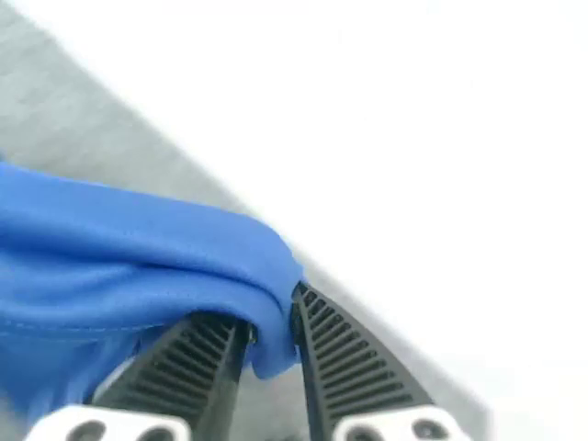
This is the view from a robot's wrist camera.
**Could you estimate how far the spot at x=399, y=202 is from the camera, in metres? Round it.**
0.50 metres

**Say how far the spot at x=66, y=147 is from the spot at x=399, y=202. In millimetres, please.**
378 millimetres

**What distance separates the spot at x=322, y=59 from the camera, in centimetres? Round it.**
43 centimetres

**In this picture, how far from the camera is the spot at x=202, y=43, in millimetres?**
464 millimetres

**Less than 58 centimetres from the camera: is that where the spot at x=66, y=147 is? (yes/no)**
yes

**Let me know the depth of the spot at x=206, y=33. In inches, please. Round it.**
18 inches

